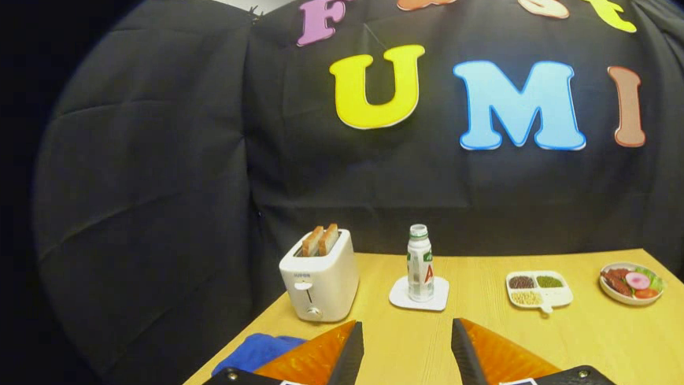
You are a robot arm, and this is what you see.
- Find the depth of point x=463, y=76.
Options: 25.1 in | 48.1 in
- 25.1 in
- In this photo, does point x=458, y=168 lie less than 60 in from the point the shot was taken from?
Options: No | Yes
- Yes
- Quick one: depth of point x=574, y=124?
Options: 5.9 in | 10.9 in | 20.0 in | 36.9 in
- 20.0 in
- Distance of point x=545, y=220 from the lens?
Options: 24.0 in | 35.4 in | 16.3 in
- 24.0 in
- Compute the depth of point x=494, y=268 in camera coordinates.
Options: 6.9 in | 3.7 in | 13.0 in | 24.6 in
- 24.6 in
- In this picture, how far from the camera is point x=367, y=283?
Options: 15.1 in | 79.6 in | 45.7 in | 26.3 in
- 26.3 in
- Need depth of point x=552, y=231 from the camera.
Options: 43.9 in | 23.8 in
- 23.8 in
